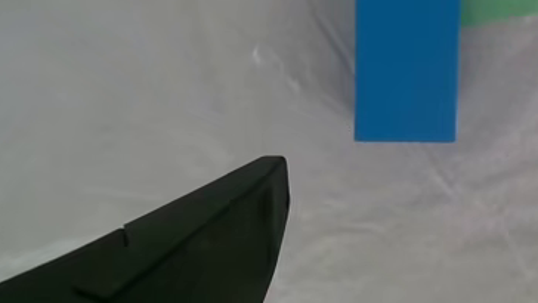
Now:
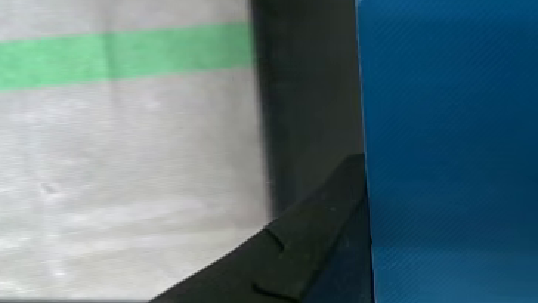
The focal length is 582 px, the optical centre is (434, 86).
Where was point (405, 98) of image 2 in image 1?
moved
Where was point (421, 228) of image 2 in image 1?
moved
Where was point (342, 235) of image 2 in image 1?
on the gripper
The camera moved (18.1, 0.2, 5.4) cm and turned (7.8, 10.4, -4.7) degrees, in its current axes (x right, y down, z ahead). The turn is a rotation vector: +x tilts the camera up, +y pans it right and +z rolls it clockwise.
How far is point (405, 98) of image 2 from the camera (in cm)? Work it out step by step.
Same point in image 1: it moved, so can't triangulate
Depth by eye ≈ 8.2 cm
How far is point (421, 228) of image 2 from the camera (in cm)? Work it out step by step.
Same point in image 1: it moved, so can't triangulate
Depth by eye ≈ 8.8 cm
